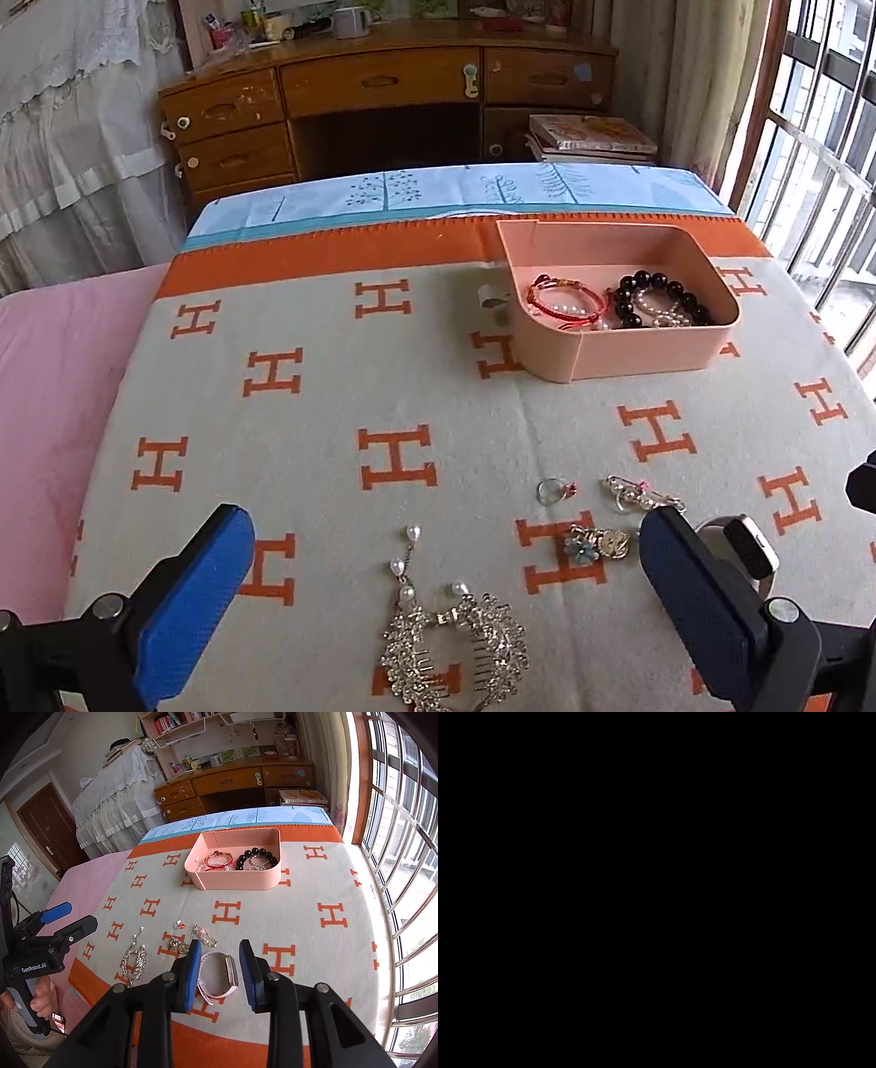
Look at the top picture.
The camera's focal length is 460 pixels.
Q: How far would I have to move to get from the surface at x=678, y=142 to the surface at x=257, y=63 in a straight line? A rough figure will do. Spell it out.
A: Ninety-eight centimetres.
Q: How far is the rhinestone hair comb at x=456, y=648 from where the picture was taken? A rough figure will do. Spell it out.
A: Twenty centimetres.
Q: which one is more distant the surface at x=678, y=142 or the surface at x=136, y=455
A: The surface at x=678, y=142.
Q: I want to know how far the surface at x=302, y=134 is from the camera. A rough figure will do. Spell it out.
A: One hundred twelve centimetres.
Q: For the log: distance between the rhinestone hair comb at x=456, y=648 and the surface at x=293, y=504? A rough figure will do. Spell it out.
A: Thirteen centimetres.
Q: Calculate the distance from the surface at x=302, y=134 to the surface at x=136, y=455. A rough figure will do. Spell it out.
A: One hundred nine centimetres.
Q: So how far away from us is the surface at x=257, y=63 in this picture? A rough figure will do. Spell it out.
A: Ninety-two centimetres.
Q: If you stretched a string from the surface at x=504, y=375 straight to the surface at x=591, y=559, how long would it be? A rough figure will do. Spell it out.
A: Fourteen centimetres.
